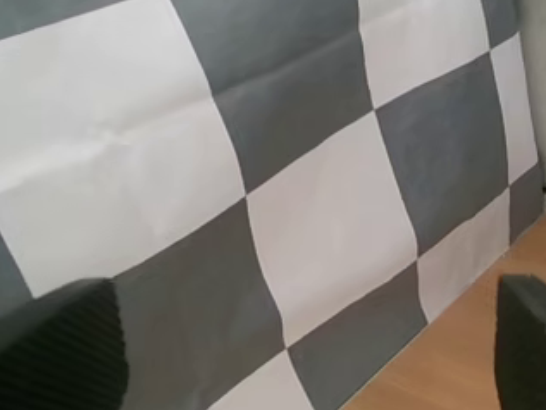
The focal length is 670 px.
Judging by eye, pixel (43, 371) is 101 mm from the camera.
Taking depth into account, pixel (200, 126) and pixel (329, 2) are 149 mm apart.
The estimated depth of pixel (281, 323) from the camera is 557 mm.
From the lens, pixel (200, 126) is about 468 mm away.
The scene depth at pixel (28, 341) is 98 mm.
In the comparison between pixel (136, 100) and pixel (329, 2), the closer to the camera is pixel (136, 100).
Seen from the camera, pixel (364, 219) lies at a depth of 588 mm.
